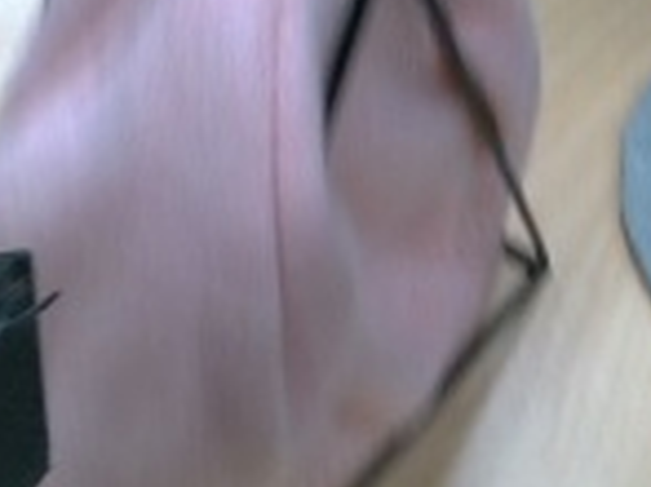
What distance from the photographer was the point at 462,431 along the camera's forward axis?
0.285 meters

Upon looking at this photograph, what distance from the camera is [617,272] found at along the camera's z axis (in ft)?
1.049

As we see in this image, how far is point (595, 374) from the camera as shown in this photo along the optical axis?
0.971 ft

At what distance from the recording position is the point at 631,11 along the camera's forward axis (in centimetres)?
40.4

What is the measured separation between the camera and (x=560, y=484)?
0.274 metres
